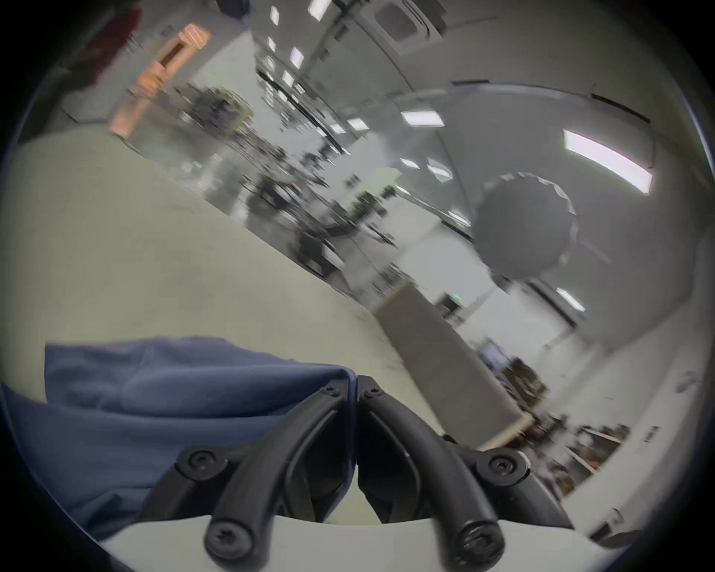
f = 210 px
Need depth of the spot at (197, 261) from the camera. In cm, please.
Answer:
43.6
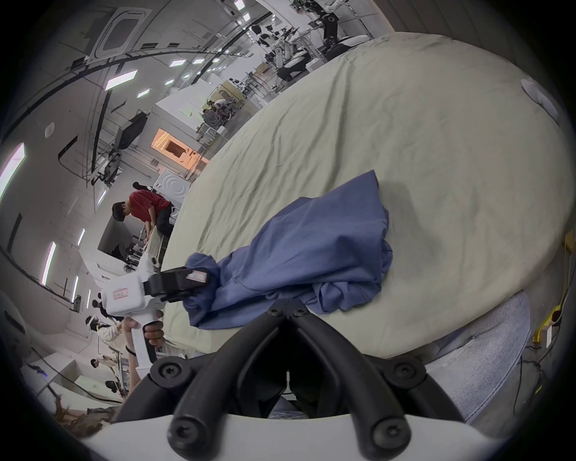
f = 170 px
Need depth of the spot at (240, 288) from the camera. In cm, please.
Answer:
23.2
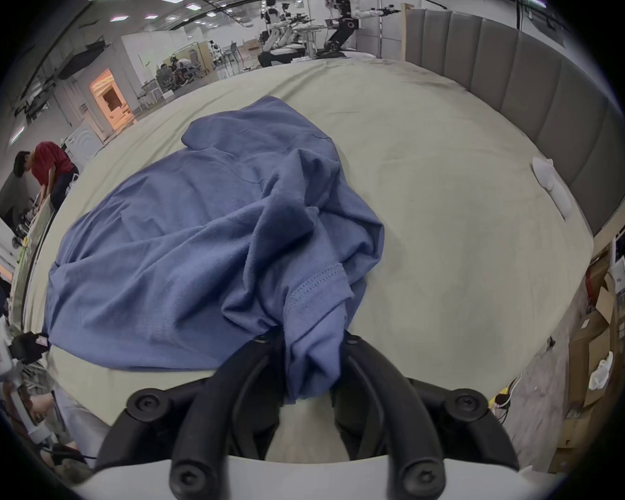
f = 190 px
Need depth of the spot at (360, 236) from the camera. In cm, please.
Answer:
18.9
